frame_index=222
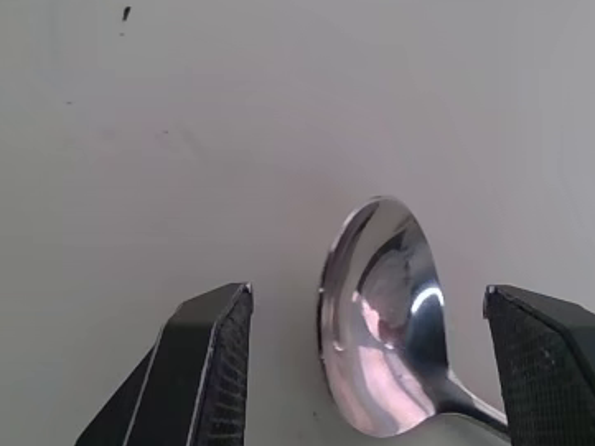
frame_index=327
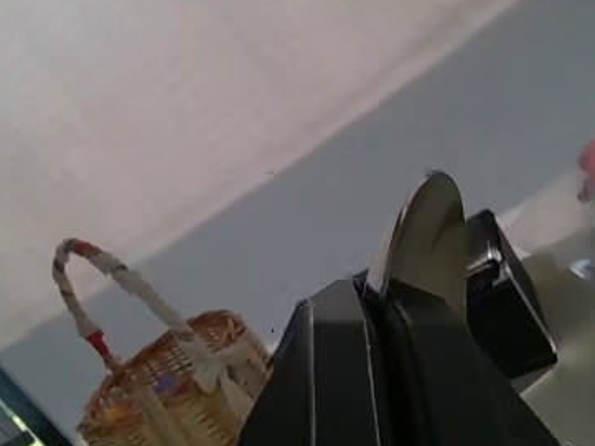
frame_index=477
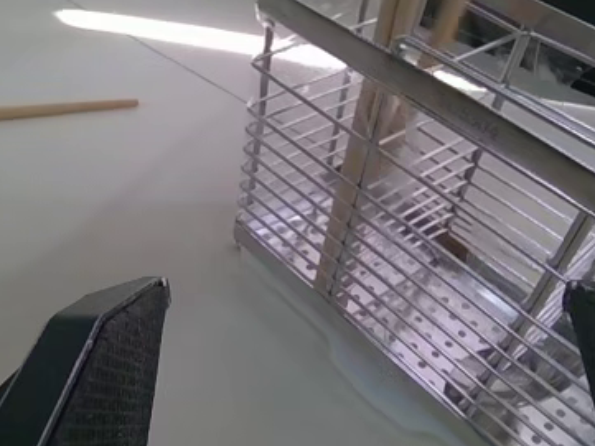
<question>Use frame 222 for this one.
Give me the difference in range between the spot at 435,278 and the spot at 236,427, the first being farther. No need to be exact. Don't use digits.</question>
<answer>Five centimetres</answer>
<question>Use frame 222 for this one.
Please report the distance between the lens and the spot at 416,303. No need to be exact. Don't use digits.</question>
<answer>Thirteen centimetres</answer>
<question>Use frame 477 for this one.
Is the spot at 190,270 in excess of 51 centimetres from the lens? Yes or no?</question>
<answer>No</answer>
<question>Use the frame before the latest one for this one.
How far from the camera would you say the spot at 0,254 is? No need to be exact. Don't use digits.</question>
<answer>One hundred five centimetres</answer>
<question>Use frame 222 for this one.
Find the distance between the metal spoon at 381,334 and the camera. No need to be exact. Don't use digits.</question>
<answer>Twelve centimetres</answer>
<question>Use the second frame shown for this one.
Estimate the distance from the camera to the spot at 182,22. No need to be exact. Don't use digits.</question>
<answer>Eighty-three centimetres</answer>
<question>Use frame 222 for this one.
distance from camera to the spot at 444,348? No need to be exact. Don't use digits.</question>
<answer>Thirteen centimetres</answer>
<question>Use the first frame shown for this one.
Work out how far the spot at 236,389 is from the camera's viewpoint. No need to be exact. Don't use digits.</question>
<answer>Eight centimetres</answer>
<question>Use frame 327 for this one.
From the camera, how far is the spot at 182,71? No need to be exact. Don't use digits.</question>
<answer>Eighty-five centimetres</answer>
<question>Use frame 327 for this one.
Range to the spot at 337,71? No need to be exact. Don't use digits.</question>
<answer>Eighty-two centimetres</answer>
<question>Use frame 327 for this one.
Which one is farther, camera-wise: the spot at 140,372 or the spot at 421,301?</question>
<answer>The spot at 140,372</answer>
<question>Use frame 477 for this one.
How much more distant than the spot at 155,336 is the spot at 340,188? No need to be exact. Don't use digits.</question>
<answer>Sixteen centimetres</answer>
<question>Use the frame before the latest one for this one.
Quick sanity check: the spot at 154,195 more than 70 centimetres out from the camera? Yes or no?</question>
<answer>Yes</answer>
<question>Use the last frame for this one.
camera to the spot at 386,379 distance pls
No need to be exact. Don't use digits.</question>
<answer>Twenty-seven centimetres</answer>
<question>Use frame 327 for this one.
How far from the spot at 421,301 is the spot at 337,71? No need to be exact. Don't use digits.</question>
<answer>Seventy-six centimetres</answer>
